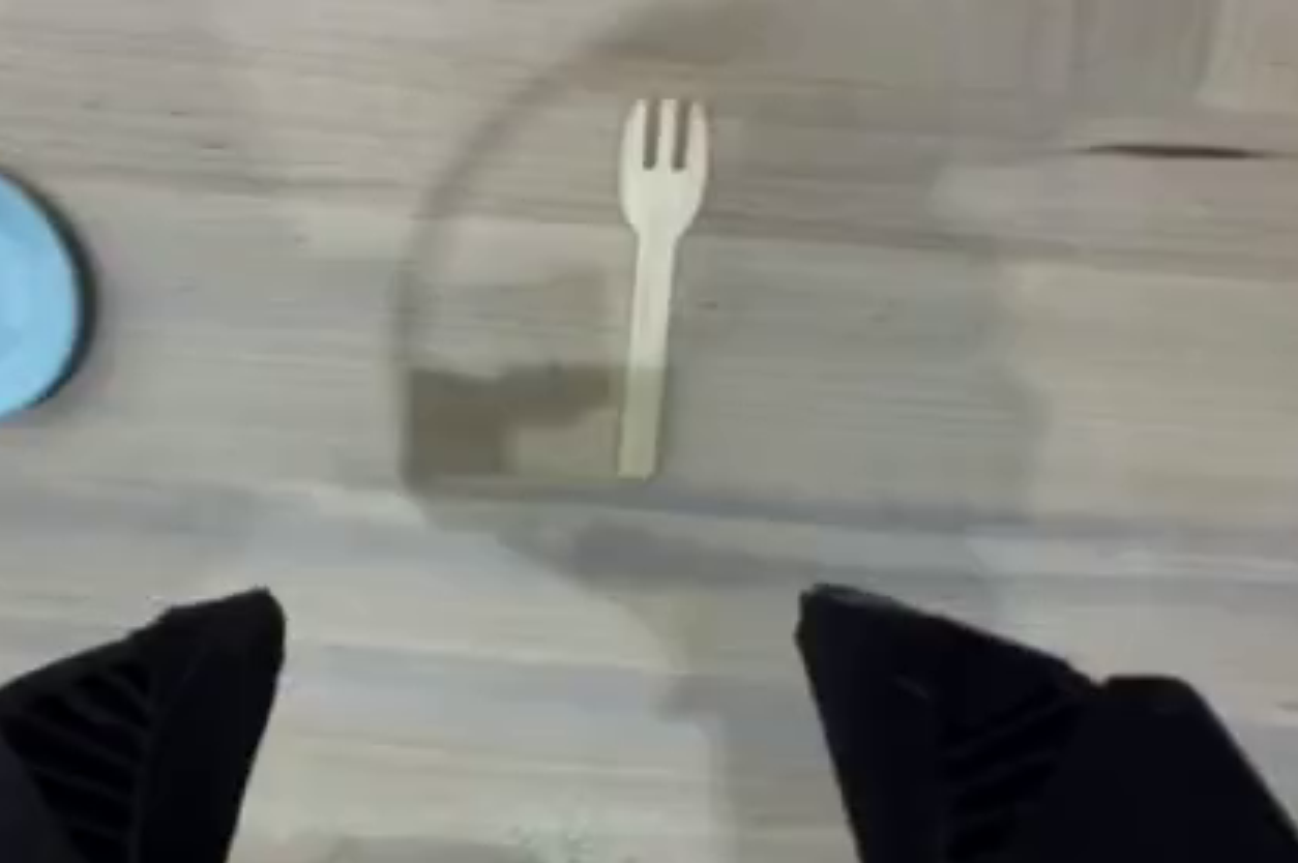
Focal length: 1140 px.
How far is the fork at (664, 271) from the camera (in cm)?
33.5
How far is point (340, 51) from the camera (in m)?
0.328
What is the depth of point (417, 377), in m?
0.358
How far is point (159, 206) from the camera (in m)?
0.344
